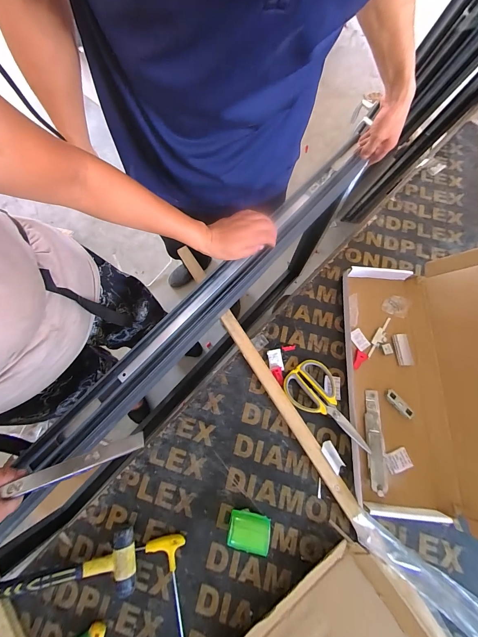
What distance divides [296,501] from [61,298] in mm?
488

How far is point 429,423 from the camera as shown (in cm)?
54.8

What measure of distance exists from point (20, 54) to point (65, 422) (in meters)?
0.519

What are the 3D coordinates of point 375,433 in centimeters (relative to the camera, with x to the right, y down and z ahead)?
(22.9, 18.6, 52.8)

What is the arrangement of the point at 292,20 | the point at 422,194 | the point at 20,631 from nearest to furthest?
the point at 292,20
the point at 20,631
the point at 422,194

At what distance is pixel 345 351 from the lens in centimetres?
57.0

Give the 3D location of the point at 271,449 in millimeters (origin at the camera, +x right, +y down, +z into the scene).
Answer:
(53, 219, 535)

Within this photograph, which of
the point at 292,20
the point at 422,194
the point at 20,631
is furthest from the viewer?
the point at 422,194

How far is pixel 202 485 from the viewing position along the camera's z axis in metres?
0.516

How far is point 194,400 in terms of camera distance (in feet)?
1.786

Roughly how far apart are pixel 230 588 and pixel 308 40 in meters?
0.729

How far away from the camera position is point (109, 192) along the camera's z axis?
0.346 metres

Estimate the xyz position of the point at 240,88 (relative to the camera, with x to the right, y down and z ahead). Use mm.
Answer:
(1, -263, 281)

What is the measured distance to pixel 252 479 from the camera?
52.2 centimetres

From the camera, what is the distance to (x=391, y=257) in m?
0.622

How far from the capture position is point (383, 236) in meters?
0.633

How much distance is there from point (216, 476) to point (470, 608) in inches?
16.02

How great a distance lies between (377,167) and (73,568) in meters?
1.616

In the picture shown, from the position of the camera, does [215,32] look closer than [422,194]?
Yes

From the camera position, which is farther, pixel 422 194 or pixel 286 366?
pixel 422 194

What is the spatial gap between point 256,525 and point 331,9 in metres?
0.657

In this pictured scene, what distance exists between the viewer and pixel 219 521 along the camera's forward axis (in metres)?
0.508

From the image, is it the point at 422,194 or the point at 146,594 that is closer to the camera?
the point at 146,594
